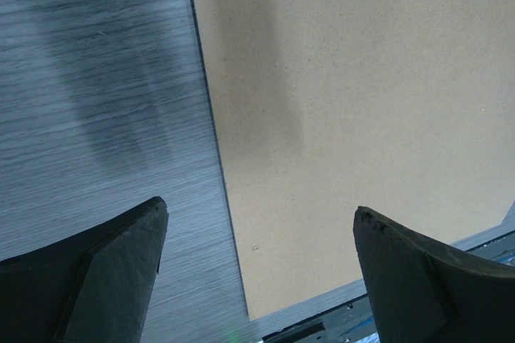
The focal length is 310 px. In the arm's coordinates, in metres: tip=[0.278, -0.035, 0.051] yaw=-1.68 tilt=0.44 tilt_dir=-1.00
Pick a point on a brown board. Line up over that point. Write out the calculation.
Brown board: at (391, 102)
Going straight down, the gripper lands at: (238, 165)
Error right in the image ~ 0.101 m
Error up in the image ~ 0.025 m
Image right, in the arm's axes = (cos(yaw), sin(yaw)) = (cos(-1.68), sin(-1.68)) = (-0.109, -0.994)
Image up, in the arm's axes = (-sin(yaw), cos(yaw)) = (0.994, -0.109)
Move = error right * image right + error up * image up = 0.101 * (-0.109, -0.994) + 0.025 * (0.994, -0.109) = (0.014, -0.103) m
New position = tip + move = (0.278, -0.035) + (0.014, -0.103) = (0.292, -0.138) m
Distance to move = sqrt(0.014**2 + (-0.103)**2) = 0.104 m
Lined up already (within 0.02 m)? 0.104 >= 0.02, so no
